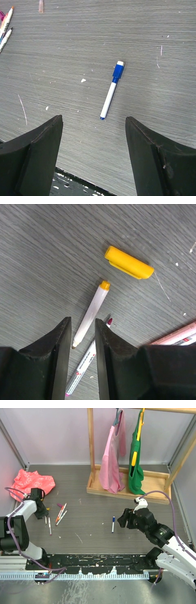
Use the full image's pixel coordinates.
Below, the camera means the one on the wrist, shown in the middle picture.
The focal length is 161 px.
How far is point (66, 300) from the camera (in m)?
0.158
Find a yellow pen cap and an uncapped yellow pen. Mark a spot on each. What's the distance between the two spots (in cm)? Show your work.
Yellow pen cap: pixel (129, 262), depth ≈ 13.0 cm
Uncapped yellow pen: pixel (90, 312), depth ≈ 15.6 cm
Difference in the image plane ≈ 5.2 cm
Depth difference = 15.6 - 13.0 = 2.6 cm
Straight-line distance = √(difference in the image plane² + depth difference²) = √(5.2² + 2.6²) = 5.8 cm
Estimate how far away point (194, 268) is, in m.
0.140
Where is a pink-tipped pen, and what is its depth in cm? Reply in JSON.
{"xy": [86, 365], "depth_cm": 18.9}
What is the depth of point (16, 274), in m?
0.147
